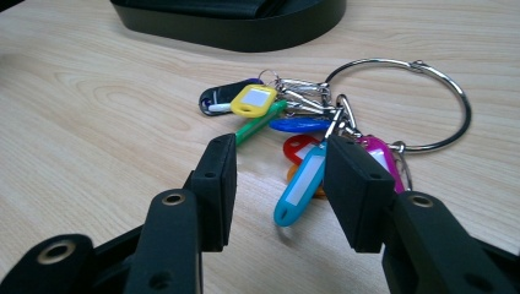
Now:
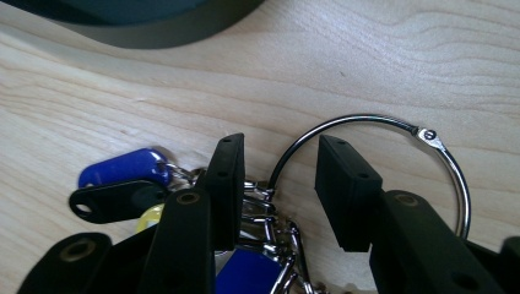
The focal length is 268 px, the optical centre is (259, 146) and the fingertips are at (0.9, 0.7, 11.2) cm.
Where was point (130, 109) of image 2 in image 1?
[246, 71]
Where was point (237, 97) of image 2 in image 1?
[305, 64]
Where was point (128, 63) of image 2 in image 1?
[249, 56]
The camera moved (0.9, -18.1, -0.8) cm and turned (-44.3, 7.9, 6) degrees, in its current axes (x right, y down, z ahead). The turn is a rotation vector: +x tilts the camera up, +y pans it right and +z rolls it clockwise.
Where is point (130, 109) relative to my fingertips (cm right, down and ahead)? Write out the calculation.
Same point in image 1: (246, 71)
Lens distortion: small
With the camera's turn undone = (246, 71) rotated by (44.3, -7.9, -6) degrees = (141, -319)
Disparity in y = -319 - 109 = -428 px
Pixels from centre = -319 - 146 = -465 px
Depth = (focal length * move down - pixels from centre * move ahead) / disparity = (268 * (-18.1) - (-465) * (-0.8)) / (-428) = (-4850.8 - 372) / (-428) = -5222.8 / (-428) = 12.2 cm
Right of the camera = (x - centre x) * depth / focal length = (130 - 259) * 12.2 / 268 = -5.9 cm
Down from the camera = (y - centre y) * depth / focal length = (109 - 146) * 12.2 / 268 = -1.7 cm
Offset = (right, down, depth) - fingertips = (-5.9, -1.7, 12.2) - (0.9, 0.7, 11.2) = (-6.8, -2.4, 1.0) cm
Is that point where the fingertips would close? no
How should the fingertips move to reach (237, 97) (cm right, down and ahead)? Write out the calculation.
Same point in image 1: (305, 64)
Lens distortion: small
With the camera's turn undone = (305, 64) rotated by (44.3, -7.9, -6) degrees = (256, -345)
Disparity in y = -345 - 97 = -442 px
Pixels from centre = -345 - 146 = -491 px
Depth = (focal length * move down - pixels from centre * move ahead) / disparity = (268 * (-18.1) - (-491) * (-0.8)) / (-442) = (-4850.8 - 392.8) / (-442) = -5243.6 / (-442) = 11.9 cm
Right of the camera = (x - centre x) * depth / focal length = (237 - 259) * 11.9 / 268 = -1.0 cm
Down from the camera = (y - centre y) * depth / focal length = (97 - 146) * 11.9 / 268 = -2.2 cm
Offset = (right, down, depth) - fingertips = (-1.0, -2.2, 11.9) - (0.9, 0.7, 11.2) = (-1.9, -2.9, 0.7) cm
Is that point where the fingertips would close? no
